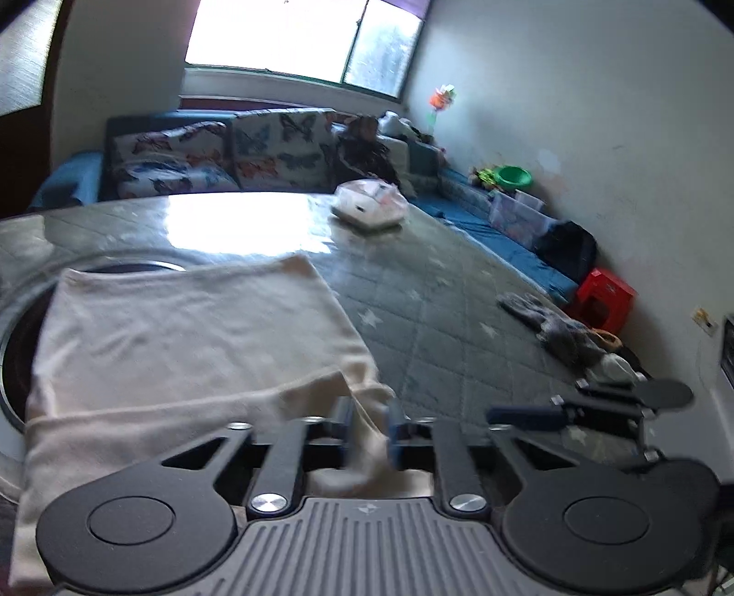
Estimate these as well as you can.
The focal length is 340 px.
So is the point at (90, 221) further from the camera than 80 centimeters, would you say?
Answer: nope
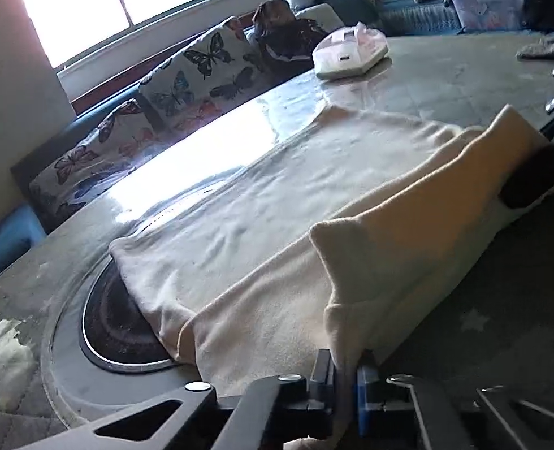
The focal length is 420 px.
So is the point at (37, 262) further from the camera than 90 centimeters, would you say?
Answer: nope
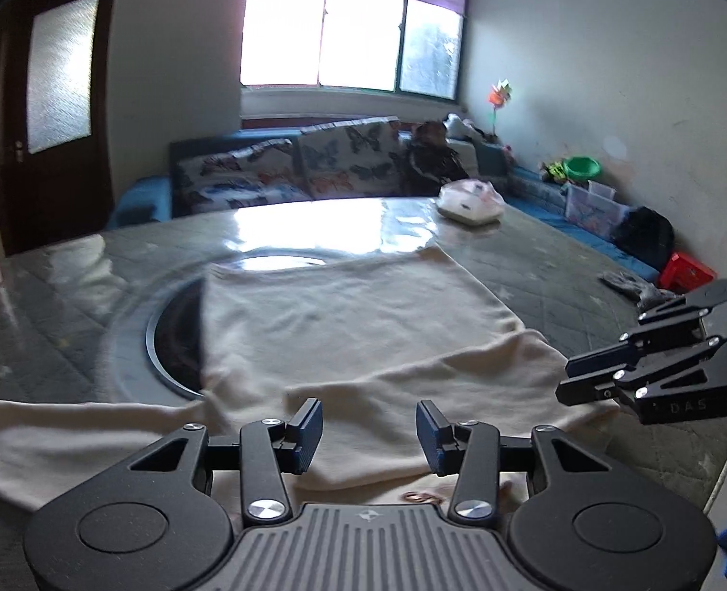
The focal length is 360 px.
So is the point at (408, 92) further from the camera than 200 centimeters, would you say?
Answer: yep
